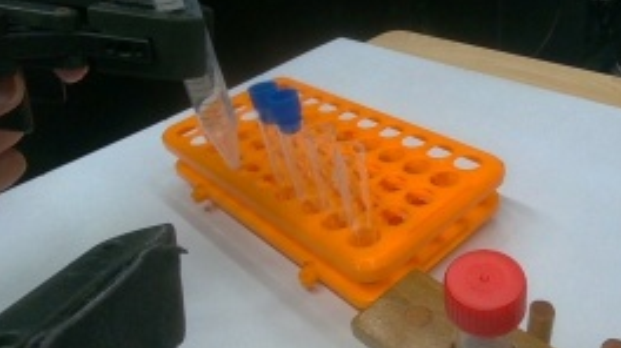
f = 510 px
> The red cap seen at (483, 276) width in cm?
1.9cm.
> Can you tell me whether the orange rack seen at (431, 179) or the blue cap seen at (283, 102) is closer to the camera?
The blue cap.
> Quick one: depth of the red cap seen at (483, 276) in cm?
12.9cm.
